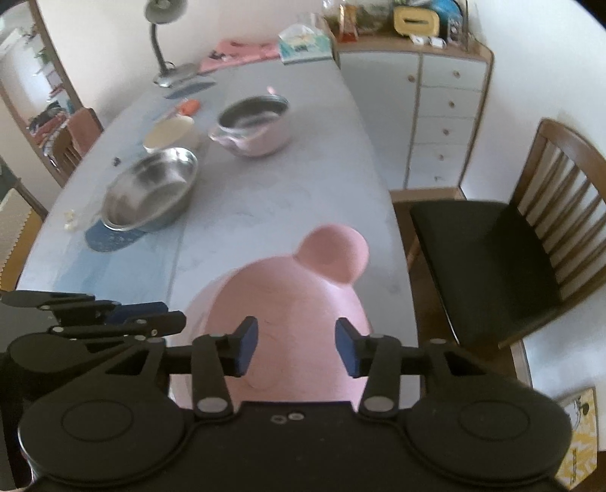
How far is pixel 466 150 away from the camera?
1.054 metres

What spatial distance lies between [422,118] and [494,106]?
319mm

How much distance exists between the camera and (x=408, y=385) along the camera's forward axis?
24.2 centimetres

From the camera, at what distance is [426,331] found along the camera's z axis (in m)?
0.977

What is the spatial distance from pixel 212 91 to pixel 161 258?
59.7 centimetres

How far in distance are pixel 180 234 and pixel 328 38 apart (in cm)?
75.8

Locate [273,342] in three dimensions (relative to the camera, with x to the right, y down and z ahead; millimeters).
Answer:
(-24, 83, 268)

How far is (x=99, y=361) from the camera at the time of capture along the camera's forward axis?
0.357 feet

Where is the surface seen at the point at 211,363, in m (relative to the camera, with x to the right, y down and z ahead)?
(-0.025, 0.031, 0.075)

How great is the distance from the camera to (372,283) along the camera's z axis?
12.24 inches

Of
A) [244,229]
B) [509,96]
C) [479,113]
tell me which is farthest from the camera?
[479,113]

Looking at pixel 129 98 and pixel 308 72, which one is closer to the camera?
pixel 308 72

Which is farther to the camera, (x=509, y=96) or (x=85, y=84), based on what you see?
(x=85, y=84)

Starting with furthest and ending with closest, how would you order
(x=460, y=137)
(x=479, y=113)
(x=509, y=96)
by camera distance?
(x=460, y=137), (x=479, y=113), (x=509, y=96)

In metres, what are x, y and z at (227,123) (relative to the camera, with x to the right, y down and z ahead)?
(-0.125, -0.239, 0.452)

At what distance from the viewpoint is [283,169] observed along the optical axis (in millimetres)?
439

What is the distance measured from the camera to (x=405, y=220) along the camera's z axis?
50.24 inches

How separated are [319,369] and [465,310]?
490 mm

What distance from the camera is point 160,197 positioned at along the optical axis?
453mm

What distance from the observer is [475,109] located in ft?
2.840

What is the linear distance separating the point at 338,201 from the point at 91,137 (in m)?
1.380

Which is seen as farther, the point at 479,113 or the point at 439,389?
the point at 479,113

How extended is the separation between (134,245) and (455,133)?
121.4cm
